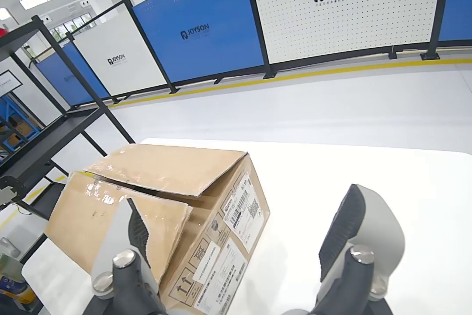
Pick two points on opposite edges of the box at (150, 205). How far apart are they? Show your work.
Actual size ≈ 34.3 cm
Opposite edges: (77, 172), (253, 251)
Apparent size = √((253 - 77)² + (251 - 172)²) = 193 px
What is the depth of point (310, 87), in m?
1.956
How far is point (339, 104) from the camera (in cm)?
166.7
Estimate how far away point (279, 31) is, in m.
2.091
